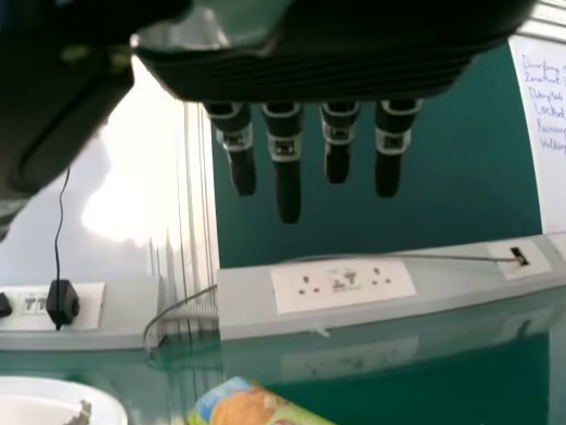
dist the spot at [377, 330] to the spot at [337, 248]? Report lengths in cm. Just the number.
17.9
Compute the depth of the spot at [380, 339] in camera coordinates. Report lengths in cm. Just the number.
47.6
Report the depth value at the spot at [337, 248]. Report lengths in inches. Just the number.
26.7
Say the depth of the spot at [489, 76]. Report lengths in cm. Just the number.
74.1
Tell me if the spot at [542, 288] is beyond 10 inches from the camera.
yes
